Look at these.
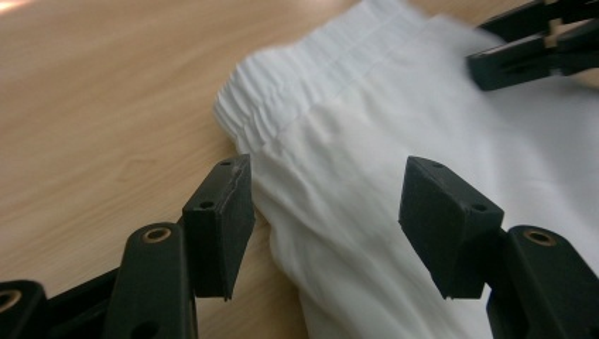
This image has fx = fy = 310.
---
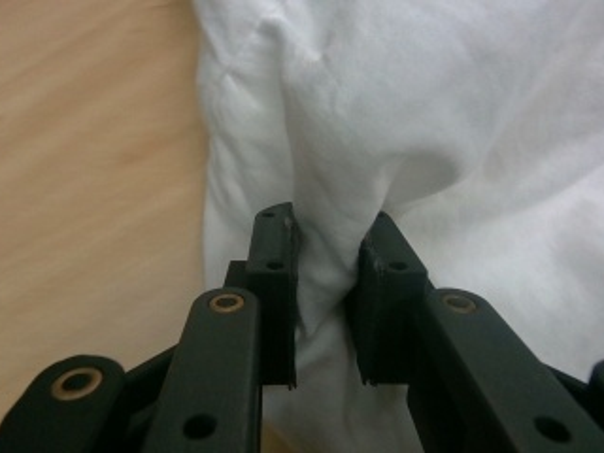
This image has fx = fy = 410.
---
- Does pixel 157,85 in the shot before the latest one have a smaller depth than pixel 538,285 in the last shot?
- No.
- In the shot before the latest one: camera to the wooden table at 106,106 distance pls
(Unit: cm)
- 21 cm.
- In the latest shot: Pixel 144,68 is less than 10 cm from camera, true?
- No.
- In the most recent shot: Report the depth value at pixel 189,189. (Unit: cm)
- 15 cm.
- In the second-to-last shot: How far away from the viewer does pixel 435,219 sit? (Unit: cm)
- 9 cm.
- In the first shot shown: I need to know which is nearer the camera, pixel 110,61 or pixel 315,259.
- Pixel 315,259.
